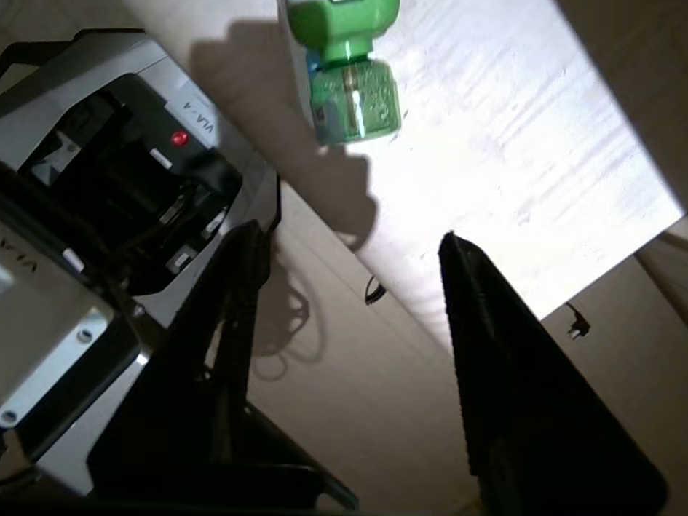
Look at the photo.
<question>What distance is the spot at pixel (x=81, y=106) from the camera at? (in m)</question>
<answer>Estimated at 0.756 m.</answer>
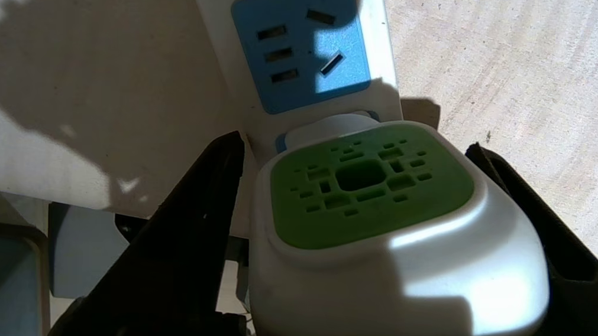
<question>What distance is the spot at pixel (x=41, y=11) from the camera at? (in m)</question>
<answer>Estimated at 0.132 m.</answer>
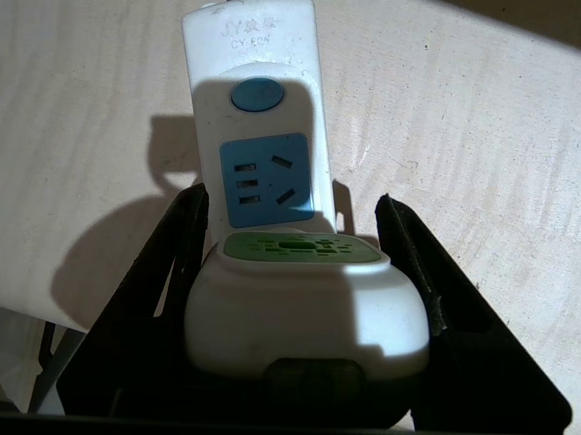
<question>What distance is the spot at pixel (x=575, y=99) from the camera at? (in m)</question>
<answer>Estimated at 0.171 m.</answer>
